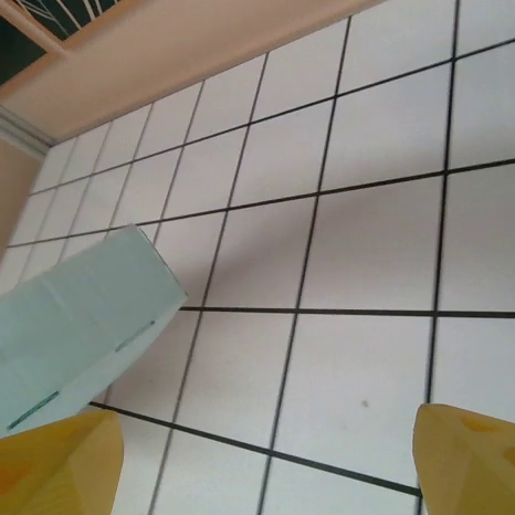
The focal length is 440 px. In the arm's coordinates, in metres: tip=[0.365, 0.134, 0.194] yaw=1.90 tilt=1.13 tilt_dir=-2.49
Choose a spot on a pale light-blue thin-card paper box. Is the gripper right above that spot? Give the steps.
Pale light-blue thin-card paper box: at (14, 367)
Where the gripper would land: (468, 492)
Gap right in the image ≈ -0.103 m
Gap up in the image ≈ 0.034 m
Image right, in the arm's axes = (cos(yaw), sin(yaw)) = (cos(1.90), sin(1.90)) = (-0.323, 0.946)
Image up, in the arm's axes = (-sin(yaw), cos(yaw)) = (-0.946, -0.323)
Move = gap right × image right + gap up × image up = -0.103 × (-0.323, 0.946) + 0.034 × (-0.946, -0.323) = (0.001, -0.108) m
Goal = tip + move = (0.365, 0.134) + (0.001, -0.108) = (0.366, 0.026) m
Distance to move = √(0.001² + (-0.108)²) = 0.108 m
Lined up (within 0.02 m)? 0.108 ≥ 0.02, so no
